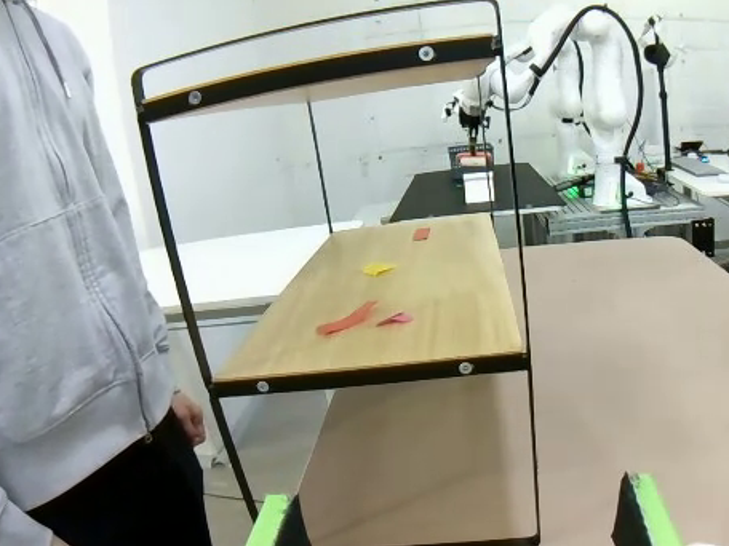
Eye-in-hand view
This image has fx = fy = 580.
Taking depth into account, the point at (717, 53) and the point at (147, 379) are 153.3 inches apart.
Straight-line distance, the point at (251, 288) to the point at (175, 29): 64.6 inches.
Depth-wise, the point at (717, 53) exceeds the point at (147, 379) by 98.5 inches.
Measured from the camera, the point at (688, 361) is 23.0 inches away.
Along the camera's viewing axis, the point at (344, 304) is 18.2 inches out.
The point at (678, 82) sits 126.7 inches from the camera.
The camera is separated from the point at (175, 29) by 88.3 inches.
